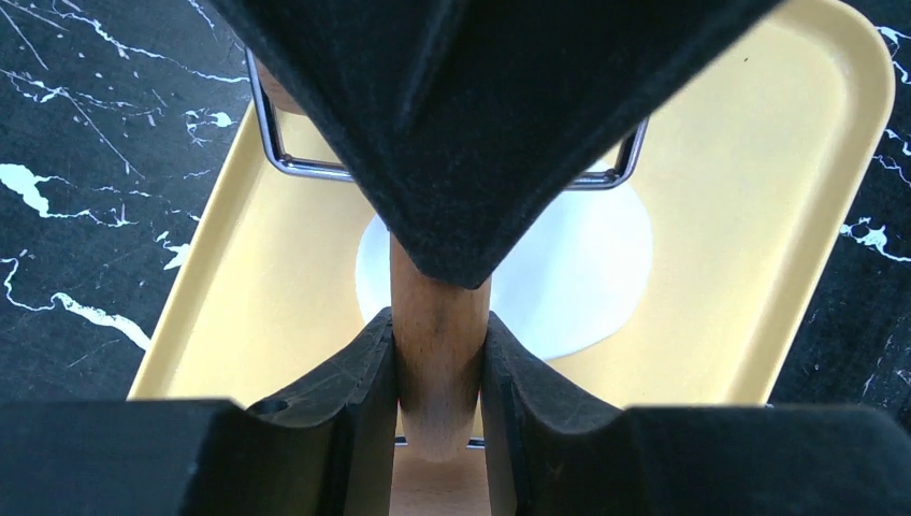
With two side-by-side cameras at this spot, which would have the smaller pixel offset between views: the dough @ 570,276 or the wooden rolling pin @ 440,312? the dough
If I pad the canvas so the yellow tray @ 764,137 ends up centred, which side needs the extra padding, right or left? right
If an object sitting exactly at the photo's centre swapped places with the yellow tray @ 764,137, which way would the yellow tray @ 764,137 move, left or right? left
